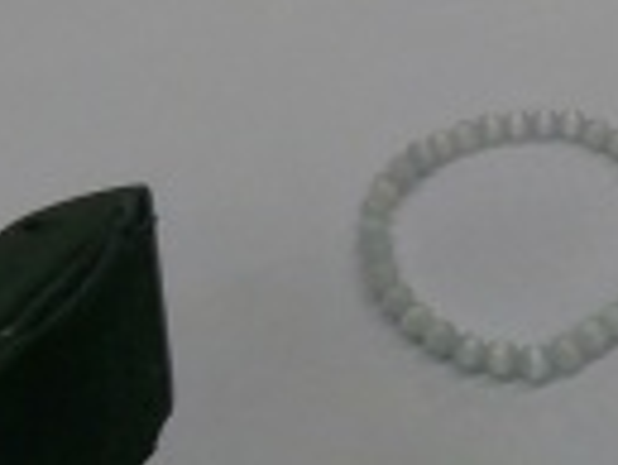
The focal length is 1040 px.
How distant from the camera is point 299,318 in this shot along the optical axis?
0.192m

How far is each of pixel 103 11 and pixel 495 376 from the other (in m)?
0.140

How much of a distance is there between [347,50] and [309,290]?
70 mm

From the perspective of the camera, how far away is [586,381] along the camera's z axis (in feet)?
0.576

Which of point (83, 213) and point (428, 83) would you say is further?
point (428, 83)

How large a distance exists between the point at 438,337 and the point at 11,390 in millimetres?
118

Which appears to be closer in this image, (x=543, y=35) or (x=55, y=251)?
(x=55, y=251)

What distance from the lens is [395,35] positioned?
244 millimetres

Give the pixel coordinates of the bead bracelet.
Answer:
(519, 246)

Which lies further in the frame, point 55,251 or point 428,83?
point 428,83

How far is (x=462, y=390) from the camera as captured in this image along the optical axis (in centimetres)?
17.8

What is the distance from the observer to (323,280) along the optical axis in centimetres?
19.8

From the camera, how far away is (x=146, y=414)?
0.092 meters

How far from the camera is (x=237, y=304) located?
196 millimetres

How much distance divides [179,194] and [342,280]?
41mm

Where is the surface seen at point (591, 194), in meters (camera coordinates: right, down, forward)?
(0.057, -0.008, 0.204)

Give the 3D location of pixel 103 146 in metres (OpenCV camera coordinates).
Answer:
(-0.042, -0.018, 0.229)

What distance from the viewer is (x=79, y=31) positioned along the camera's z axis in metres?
0.256
